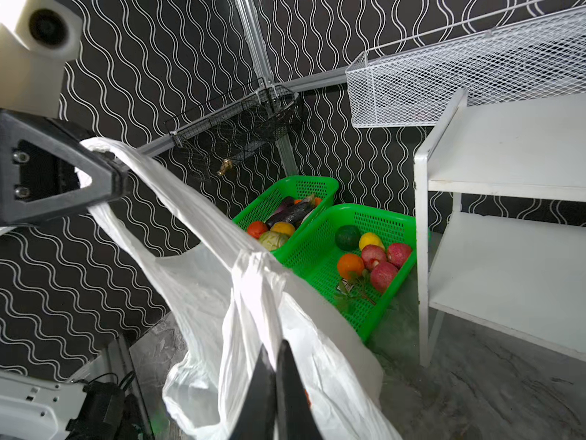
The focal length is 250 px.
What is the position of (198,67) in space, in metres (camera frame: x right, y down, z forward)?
(-0.262, -0.393, 0.646)

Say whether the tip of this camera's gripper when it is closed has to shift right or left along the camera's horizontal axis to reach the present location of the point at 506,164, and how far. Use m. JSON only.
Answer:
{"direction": "right", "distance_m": 0.200}

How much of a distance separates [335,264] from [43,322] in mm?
705

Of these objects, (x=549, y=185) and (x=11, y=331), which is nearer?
(x=549, y=185)

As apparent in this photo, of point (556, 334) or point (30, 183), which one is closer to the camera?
point (30, 183)

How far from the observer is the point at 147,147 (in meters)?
0.579

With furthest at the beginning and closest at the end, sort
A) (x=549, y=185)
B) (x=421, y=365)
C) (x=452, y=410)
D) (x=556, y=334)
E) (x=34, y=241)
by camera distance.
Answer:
(x=34, y=241) > (x=421, y=365) > (x=452, y=410) > (x=556, y=334) > (x=549, y=185)

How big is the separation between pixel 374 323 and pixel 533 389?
21.9 centimetres

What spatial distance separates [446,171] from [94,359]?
2.787ft

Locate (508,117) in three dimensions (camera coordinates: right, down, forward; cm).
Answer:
(24.9, -11.2, 30.4)

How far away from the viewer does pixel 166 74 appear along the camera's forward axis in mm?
593

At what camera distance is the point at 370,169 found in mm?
741

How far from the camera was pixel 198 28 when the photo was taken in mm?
625

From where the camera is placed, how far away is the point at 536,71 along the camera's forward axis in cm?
31.9

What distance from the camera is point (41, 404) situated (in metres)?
0.323

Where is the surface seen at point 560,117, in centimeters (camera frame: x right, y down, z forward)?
(27.4, -9.9, 27.4)

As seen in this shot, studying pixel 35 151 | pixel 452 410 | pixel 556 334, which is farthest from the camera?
pixel 452 410

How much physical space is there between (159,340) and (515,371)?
71.5cm

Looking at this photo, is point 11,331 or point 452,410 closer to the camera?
point 452,410

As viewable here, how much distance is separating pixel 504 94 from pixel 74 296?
35.55 inches

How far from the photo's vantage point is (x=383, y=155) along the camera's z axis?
0.689 meters

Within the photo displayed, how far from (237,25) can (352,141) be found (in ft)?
1.534

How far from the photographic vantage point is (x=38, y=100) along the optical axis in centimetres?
16.3

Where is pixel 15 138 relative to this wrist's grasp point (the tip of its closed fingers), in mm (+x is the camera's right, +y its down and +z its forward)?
(-161, -95, 41)

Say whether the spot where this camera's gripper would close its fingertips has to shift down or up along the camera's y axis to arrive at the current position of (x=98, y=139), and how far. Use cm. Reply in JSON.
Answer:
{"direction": "up", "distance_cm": 9.7}

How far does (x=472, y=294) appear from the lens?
1.097ft

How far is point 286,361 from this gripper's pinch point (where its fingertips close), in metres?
0.017
